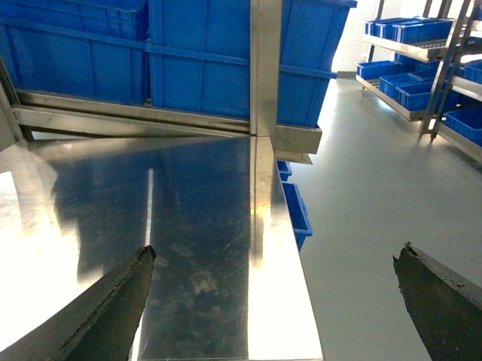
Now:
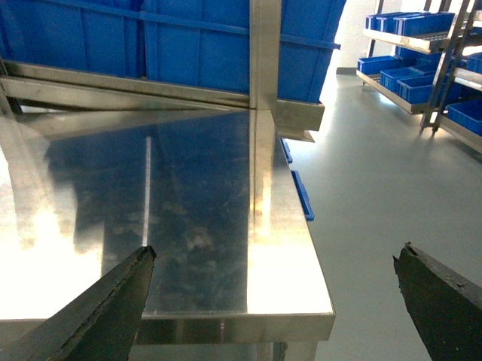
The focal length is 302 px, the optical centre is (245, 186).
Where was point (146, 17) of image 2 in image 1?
[151, 50]
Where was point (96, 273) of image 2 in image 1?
hidden
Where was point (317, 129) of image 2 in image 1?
[315, 152]
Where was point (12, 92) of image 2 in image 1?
[24, 121]
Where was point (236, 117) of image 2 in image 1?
[237, 145]
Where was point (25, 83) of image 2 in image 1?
[37, 112]
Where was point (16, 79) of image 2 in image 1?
[27, 108]
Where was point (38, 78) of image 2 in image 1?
[48, 106]
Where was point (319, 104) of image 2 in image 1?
[317, 128]
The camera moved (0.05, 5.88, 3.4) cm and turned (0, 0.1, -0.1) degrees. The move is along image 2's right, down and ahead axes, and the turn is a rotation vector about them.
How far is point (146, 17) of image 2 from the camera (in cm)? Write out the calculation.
Match in image 1: (151, 50)
Lens distortion: small
Without the rotation = (151, 50) rotated by (0, -0.1, 0.1) degrees = (151, 50)
Disparity in y = 50 − 17 = 33 px
Pixels from centre = 50 − 186 = -136 px
Depth = (focal length × move down − pixels from centre × move ahead) ÷ disparity = (302 × 5.88 − (-136) × 3.4) ÷ 33 = (1775.76 − (-462.4)) ÷ 33 = 2238.16 ÷ 33 = 67.8 cm
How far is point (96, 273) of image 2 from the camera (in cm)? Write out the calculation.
Match in image 1: hidden, so can't triangulate
Depth by eye ≈ 28.5 cm
